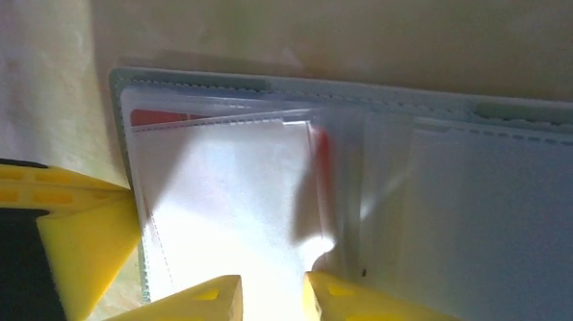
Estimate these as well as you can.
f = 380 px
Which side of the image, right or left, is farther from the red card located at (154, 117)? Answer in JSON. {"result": "right"}
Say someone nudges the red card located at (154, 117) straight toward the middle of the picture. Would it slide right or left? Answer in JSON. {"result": "right"}
